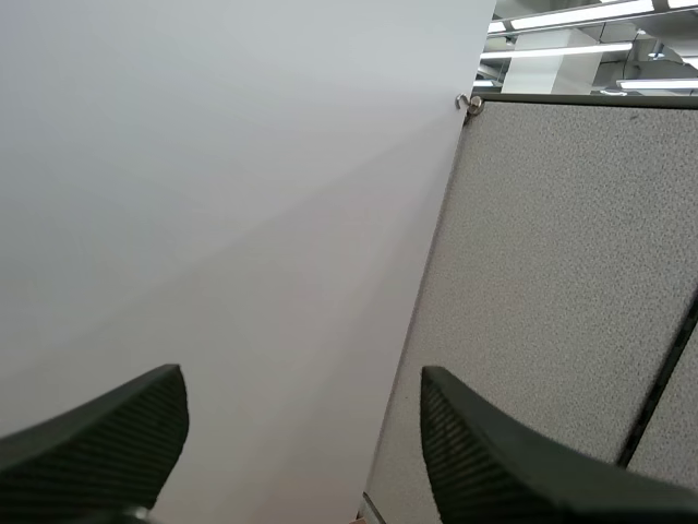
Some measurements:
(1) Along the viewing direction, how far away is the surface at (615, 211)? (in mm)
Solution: 371
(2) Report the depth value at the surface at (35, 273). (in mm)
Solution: 346
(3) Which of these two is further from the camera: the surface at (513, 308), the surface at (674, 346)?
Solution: surface at (513, 308)
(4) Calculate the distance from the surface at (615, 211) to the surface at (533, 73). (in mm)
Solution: 4413
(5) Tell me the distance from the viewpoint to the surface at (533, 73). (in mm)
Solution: 4081
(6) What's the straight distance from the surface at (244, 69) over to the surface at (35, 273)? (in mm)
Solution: 247
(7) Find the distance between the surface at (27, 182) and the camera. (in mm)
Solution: 323
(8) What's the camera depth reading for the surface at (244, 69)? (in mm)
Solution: 372
